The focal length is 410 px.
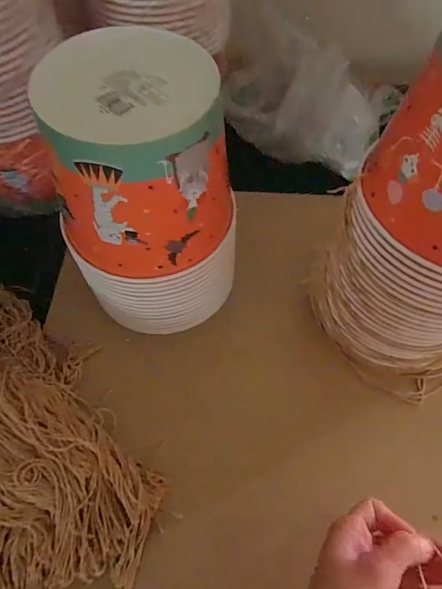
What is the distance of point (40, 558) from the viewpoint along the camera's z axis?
13.03 inches

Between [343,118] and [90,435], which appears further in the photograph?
[343,118]

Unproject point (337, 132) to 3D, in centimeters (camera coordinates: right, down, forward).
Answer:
(14.6, -20.4, 52.0)

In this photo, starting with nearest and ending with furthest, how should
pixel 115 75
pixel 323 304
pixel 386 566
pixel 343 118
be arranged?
pixel 386 566, pixel 115 75, pixel 323 304, pixel 343 118

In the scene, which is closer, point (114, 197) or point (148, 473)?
point (114, 197)

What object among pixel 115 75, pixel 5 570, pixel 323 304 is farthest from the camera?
pixel 323 304

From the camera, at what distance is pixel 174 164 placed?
0.28m

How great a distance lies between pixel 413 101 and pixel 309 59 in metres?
0.31

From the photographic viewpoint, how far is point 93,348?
450 millimetres

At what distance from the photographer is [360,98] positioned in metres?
0.51

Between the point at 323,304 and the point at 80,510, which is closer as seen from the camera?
the point at 80,510

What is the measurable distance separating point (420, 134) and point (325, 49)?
1.121 ft

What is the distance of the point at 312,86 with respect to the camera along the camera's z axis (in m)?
0.51

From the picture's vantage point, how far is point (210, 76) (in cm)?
29.2

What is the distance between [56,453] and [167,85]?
0.30 meters

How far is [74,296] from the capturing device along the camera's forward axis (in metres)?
0.48

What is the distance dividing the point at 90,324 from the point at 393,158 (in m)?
0.35

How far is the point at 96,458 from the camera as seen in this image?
0.36 m

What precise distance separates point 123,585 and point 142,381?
183 mm

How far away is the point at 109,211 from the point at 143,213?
24 millimetres

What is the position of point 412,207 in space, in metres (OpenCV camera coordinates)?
(0.128, -0.058, 0.277)

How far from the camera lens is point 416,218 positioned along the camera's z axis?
27.7 cm

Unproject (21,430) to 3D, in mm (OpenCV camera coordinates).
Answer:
(-166, 113, 344)
